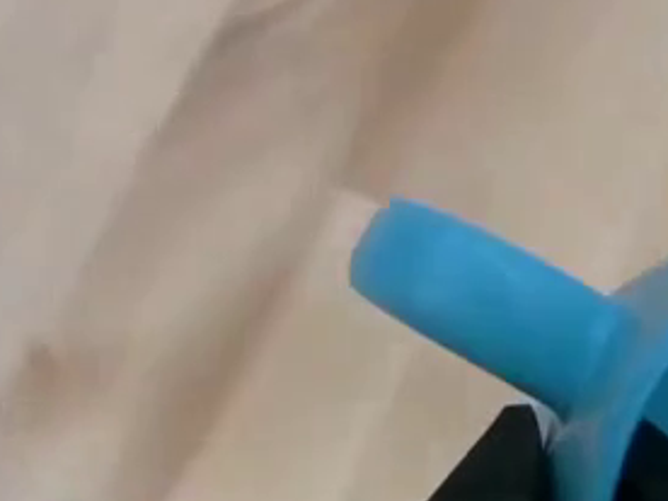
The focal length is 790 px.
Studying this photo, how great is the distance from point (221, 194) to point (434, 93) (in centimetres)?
6.9

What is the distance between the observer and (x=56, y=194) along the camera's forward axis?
0.227 meters

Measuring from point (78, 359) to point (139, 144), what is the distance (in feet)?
0.196

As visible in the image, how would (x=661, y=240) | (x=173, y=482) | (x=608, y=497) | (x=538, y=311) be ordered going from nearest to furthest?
(x=608, y=497), (x=538, y=311), (x=173, y=482), (x=661, y=240)

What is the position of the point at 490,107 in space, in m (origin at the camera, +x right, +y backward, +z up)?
(0.048, -0.241, 0.044)

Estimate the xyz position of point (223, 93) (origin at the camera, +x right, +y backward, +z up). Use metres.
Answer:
(-0.029, -0.233, 0.043)

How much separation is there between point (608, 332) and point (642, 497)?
26 millimetres

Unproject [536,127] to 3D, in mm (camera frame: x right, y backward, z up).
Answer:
(63, -242, 39)

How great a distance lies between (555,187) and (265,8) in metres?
0.100

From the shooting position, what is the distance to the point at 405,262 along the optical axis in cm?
10.3

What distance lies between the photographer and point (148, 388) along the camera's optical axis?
22.6cm

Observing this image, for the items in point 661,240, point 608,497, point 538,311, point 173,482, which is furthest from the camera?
point 661,240

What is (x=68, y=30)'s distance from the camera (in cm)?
23.0

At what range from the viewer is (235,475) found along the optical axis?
226 mm

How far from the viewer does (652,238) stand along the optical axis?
245 millimetres

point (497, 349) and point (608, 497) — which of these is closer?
point (608, 497)

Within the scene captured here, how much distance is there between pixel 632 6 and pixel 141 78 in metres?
0.153

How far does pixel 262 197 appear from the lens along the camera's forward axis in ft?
0.763

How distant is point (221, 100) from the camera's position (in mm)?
233

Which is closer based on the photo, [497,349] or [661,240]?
[497,349]

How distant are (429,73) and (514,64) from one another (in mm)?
27

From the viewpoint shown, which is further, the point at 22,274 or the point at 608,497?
the point at 22,274

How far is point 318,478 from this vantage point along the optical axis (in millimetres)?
228
